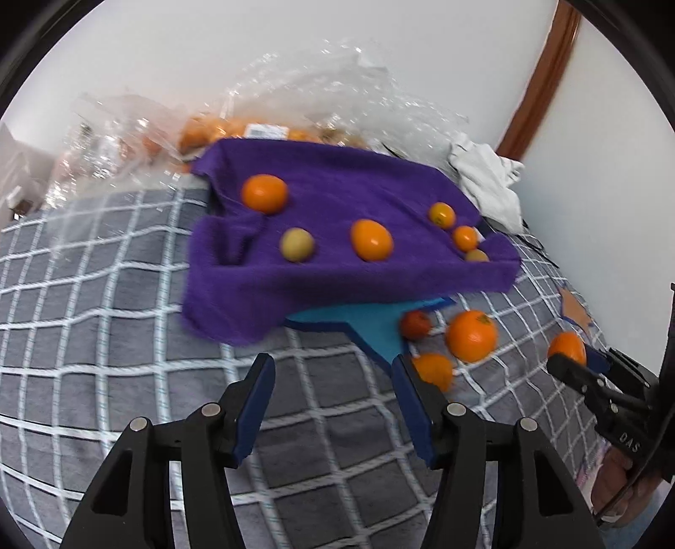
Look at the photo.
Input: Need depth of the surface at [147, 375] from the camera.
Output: 0.114 m
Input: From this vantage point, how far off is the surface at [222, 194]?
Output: 0.190 m
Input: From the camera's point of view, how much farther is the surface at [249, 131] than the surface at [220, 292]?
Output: 0.156 m
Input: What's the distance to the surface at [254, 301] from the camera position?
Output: 0.142 m
